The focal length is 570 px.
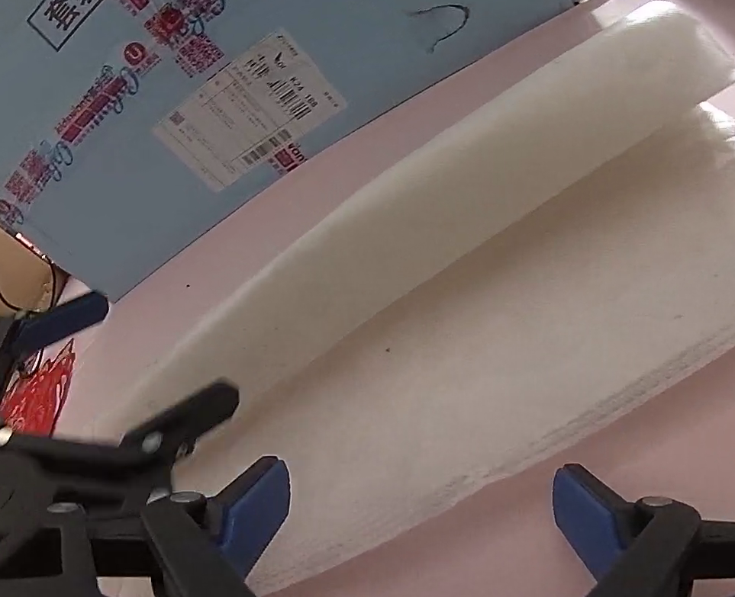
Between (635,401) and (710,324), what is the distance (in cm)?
3.4

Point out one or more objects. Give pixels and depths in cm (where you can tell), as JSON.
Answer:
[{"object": "large light-blue printed carton", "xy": [237, 47], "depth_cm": 34.6}, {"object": "soft roll", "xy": [420, 177]}, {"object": "white shopping bag", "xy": [497, 268], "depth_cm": 19.8}]

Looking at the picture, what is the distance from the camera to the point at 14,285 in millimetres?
649

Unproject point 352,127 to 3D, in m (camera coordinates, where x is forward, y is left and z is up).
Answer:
(0.390, 0.012, 0.120)

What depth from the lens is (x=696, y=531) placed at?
75 mm

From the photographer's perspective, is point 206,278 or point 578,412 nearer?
point 578,412

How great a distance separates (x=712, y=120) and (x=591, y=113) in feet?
0.20

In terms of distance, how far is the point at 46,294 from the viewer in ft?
2.26

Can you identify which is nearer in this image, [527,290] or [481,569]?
[481,569]

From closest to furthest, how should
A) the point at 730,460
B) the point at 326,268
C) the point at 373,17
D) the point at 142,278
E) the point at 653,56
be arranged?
the point at 730,460, the point at 653,56, the point at 326,268, the point at 373,17, the point at 142,278

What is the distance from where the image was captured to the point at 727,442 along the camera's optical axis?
0.435 ft

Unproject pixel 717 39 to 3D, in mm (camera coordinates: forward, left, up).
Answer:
(228, -171, 136)

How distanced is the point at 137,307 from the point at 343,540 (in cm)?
34.6

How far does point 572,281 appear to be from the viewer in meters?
0.18

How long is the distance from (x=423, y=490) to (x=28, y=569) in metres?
0.13

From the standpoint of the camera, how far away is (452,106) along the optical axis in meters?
0.33

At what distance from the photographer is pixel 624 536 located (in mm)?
89

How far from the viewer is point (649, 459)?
14.5 centimetres
